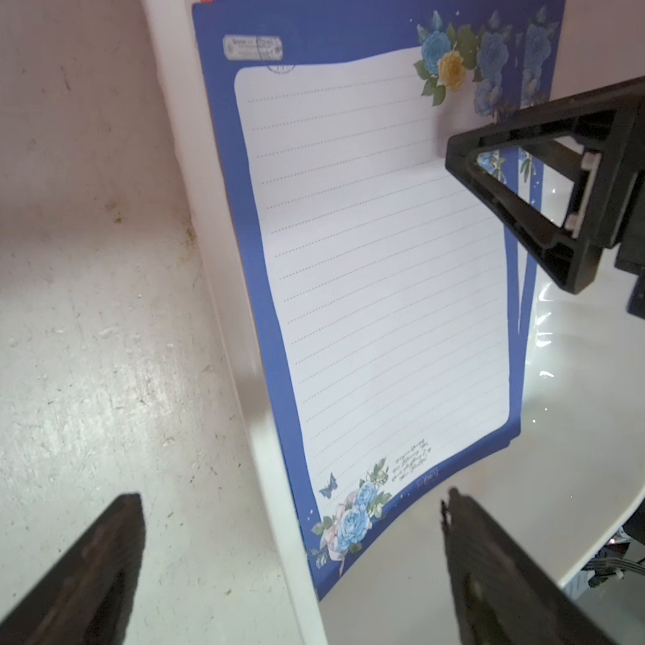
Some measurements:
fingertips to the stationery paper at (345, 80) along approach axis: 5 in.
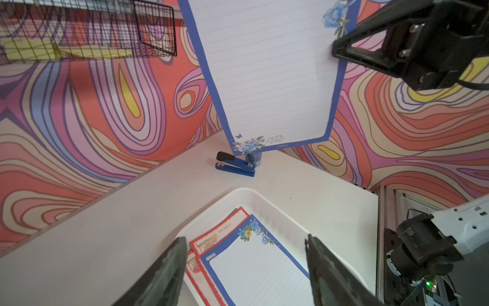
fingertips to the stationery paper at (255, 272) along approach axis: 6 in.
